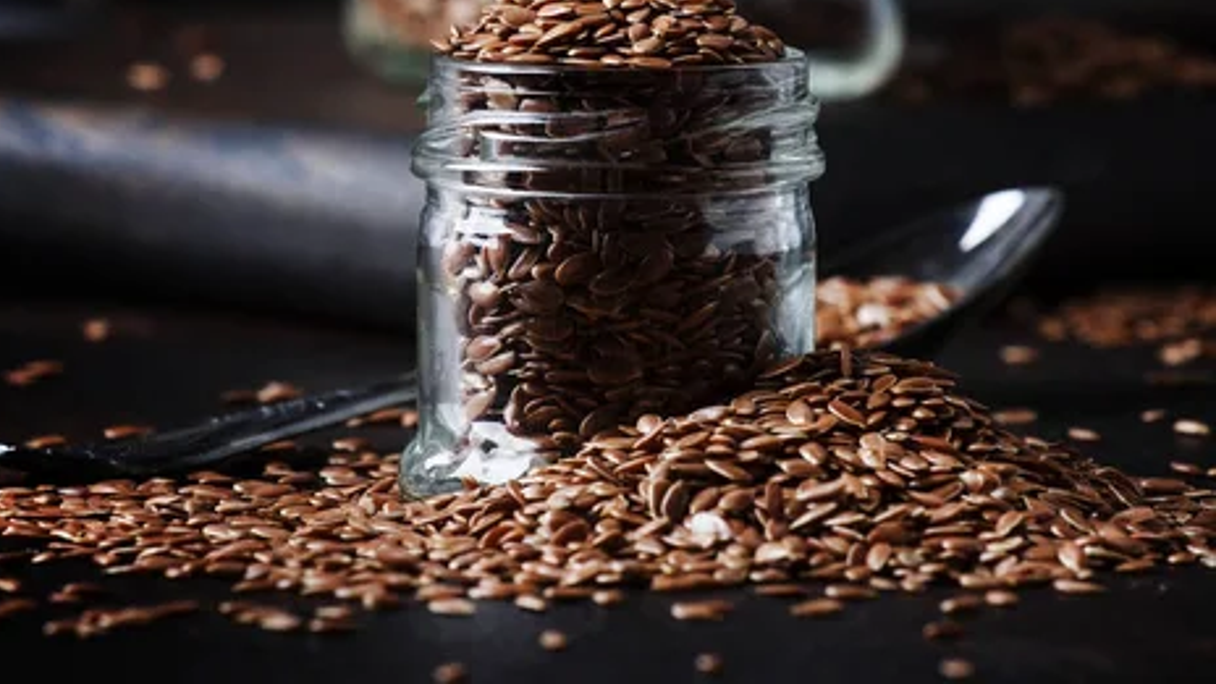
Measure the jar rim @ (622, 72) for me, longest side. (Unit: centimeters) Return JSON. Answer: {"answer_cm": 4.2}
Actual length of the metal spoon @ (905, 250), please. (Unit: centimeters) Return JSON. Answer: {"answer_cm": 14.1}
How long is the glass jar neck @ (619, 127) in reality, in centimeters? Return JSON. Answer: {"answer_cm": 4.3}
